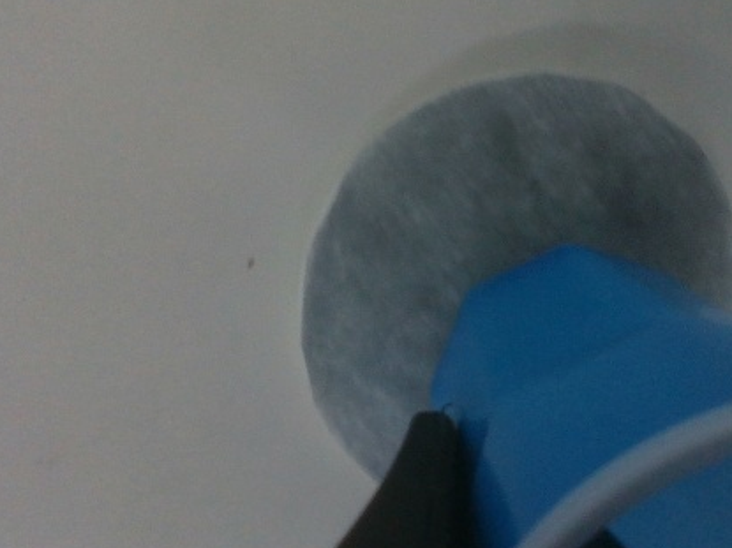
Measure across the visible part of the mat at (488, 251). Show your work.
Actual size ≈ 9.0 cm
Edges: (302, 338), (702, 152)
Size in the image = √((702 - 302)² + (338 - 152)²) = 441 px
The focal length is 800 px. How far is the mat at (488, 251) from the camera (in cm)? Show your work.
Distance = focal length × actual size / size in the image = 800 × 9.0 / 441 = 16.3 cm
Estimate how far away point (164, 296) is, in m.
0.150
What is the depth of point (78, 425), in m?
0.152
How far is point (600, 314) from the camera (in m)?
0.155
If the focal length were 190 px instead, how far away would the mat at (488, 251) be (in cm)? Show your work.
Distance = focal length × actual size / size in the image = 190 × 9.0 / 441 = 3.9 cm
